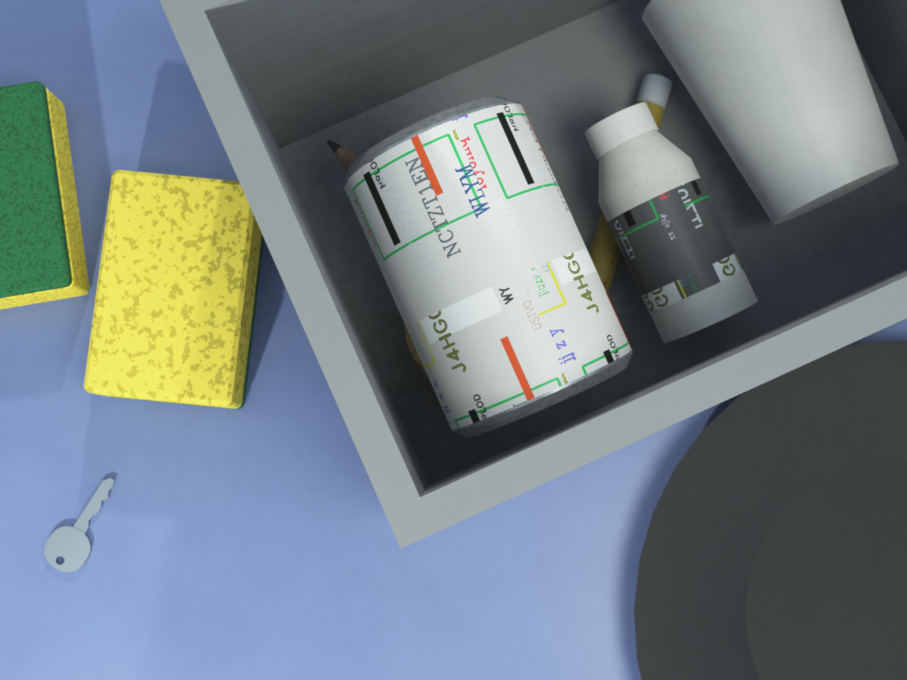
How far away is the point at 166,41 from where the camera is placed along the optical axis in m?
0.549

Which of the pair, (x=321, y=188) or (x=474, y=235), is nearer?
(x=474, y=235)

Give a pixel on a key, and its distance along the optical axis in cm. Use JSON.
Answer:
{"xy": [75, 535], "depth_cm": 52.1}

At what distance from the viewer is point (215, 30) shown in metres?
0.392

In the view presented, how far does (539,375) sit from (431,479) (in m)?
0.149

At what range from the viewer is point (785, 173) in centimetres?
47.8

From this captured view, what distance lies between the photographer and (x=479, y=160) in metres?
0.393

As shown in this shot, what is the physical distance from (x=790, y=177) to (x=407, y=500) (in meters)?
0.231

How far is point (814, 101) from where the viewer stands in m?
0.468

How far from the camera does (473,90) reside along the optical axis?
21.41 inches

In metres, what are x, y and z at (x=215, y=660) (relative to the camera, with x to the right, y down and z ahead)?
(-0.109, 0.147, 0.518)

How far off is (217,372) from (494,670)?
0.186 metres

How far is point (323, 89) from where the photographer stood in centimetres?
49.1

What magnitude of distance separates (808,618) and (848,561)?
0.032 m

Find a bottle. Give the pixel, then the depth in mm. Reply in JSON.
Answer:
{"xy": [666, 226], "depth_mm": 481}

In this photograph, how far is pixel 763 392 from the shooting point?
514 millimetres

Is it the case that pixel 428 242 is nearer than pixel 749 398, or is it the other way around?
pixel 428 242

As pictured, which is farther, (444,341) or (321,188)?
(321,188)

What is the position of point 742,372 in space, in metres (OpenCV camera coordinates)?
(0.093, 0.010, 0.362)
